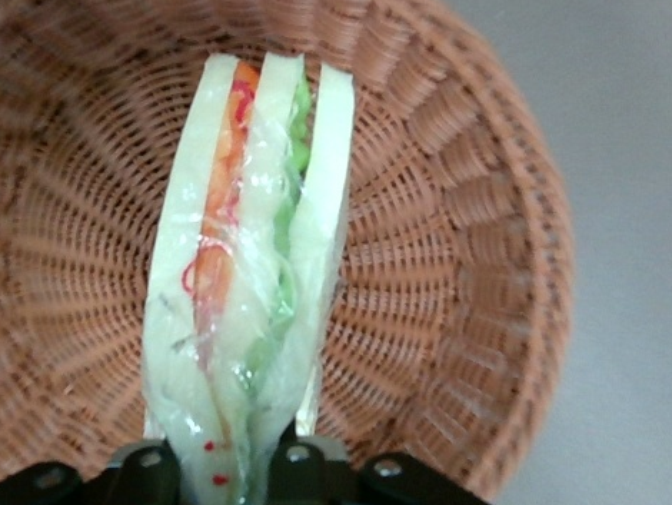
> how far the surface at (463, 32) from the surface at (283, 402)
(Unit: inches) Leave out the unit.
5.8
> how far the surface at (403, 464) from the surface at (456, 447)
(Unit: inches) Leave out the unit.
5.9
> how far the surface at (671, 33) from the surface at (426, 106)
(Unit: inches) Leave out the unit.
5.0
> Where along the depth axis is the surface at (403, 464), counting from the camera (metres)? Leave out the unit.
0.113
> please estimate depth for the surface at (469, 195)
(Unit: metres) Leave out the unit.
0.242
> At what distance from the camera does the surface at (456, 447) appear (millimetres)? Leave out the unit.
251
